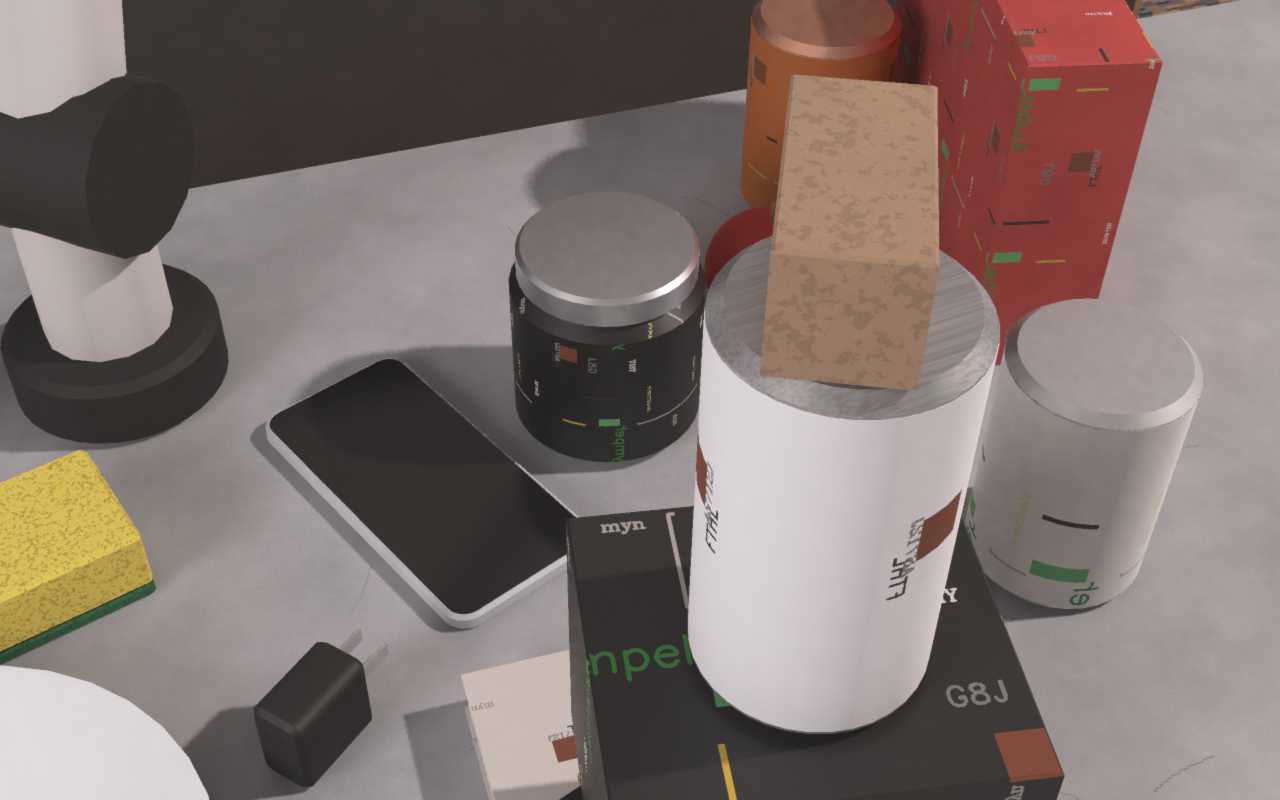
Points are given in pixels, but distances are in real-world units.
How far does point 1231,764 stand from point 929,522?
301mm

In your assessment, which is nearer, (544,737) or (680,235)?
(544,737)

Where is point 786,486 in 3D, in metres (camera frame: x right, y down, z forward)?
(0.032, 0.019, 0.351)

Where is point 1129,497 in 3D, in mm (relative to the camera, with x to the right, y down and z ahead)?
(186, 37, 601)

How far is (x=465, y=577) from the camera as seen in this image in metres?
0.647

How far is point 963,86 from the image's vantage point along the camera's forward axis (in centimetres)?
73.8

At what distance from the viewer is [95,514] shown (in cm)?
63.4

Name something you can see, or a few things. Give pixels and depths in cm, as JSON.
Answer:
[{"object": "box", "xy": [854, 234], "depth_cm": 31.4}]

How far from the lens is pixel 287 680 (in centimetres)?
57.2

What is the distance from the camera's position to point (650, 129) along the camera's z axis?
0.902m

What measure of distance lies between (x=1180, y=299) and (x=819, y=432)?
52.0 cm

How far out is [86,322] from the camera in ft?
2.246

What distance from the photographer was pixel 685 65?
1.287m

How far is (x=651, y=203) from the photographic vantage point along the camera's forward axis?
0.690 m

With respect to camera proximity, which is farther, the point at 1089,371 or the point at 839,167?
the point at 1089,371

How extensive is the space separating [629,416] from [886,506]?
33.6 cm

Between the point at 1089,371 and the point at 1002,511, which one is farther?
the point at 1002,511

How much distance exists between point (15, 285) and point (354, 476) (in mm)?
234
